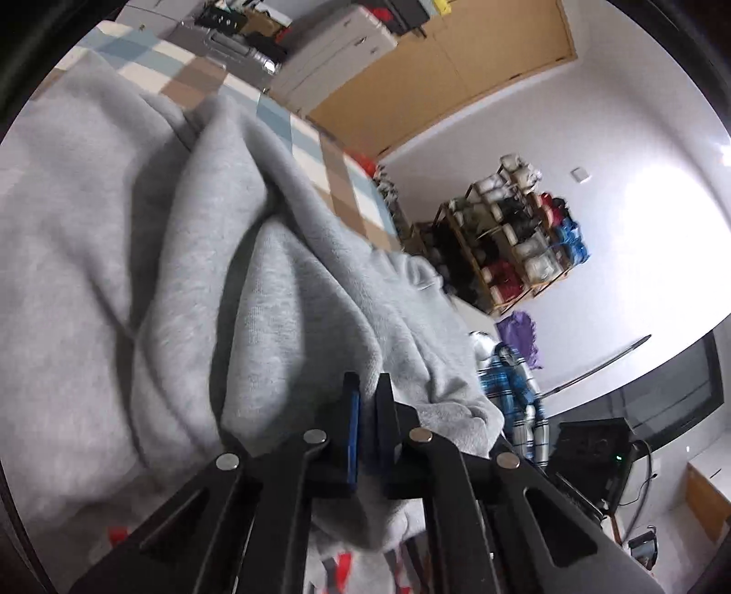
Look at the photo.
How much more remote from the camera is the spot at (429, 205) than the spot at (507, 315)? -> 1.6 ft farther.
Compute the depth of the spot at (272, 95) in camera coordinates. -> The spot at (272, 95) sits about 3.0 ft away.
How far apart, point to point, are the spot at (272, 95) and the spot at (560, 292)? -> I get 5.4 ft.
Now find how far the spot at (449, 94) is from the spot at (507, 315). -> roughly 5.1 ft
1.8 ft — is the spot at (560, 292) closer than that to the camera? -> No
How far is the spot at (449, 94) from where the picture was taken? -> Estimated at 4.8 ft.
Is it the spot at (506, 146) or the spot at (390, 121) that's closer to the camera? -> The spot at (506, 146) is closest.
